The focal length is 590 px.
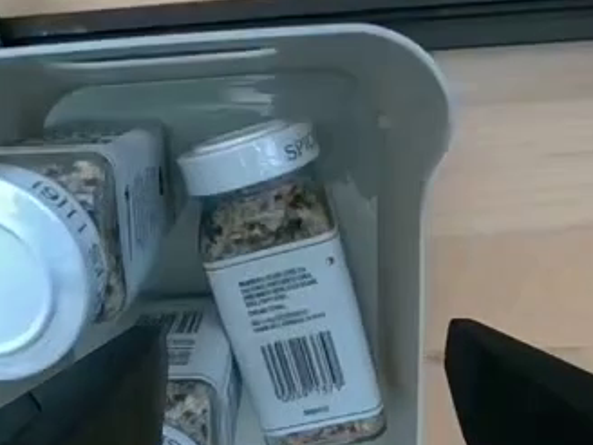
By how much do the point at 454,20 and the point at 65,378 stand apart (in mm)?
162

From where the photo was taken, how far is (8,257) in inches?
4.26

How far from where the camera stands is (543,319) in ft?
0.74

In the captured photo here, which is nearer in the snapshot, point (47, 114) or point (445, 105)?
point (445, 105)

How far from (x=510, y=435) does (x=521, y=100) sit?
0.15 m

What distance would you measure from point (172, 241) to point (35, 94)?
69mm

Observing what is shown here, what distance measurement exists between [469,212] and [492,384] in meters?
0.13

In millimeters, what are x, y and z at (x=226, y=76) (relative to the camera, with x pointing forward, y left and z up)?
(205, 25, 50)

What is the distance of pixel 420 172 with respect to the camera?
0.17 meters

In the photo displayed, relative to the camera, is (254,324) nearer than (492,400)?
No

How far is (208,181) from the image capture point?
6.78 inches

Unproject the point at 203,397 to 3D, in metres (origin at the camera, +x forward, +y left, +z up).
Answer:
(0.159, 0.026, -0.048)

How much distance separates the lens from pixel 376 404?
0.18 metres

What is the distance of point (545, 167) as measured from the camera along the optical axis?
0.698 feet

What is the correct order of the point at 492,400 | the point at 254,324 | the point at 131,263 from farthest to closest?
the point at 254,324 → the point at 131,263 → the point at 492,400

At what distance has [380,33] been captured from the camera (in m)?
0.12

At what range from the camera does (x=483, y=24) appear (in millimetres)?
191

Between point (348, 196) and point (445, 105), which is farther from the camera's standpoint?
point (348, 196)

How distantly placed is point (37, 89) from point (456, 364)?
0.16 meters

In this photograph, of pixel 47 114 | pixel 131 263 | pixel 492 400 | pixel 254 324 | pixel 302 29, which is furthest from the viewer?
pixel 47 114

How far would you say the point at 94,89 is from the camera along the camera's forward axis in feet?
0.68

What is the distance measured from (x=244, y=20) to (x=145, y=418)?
0.452ft

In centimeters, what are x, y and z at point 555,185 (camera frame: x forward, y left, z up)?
(21.4, -9.1, 1.3)
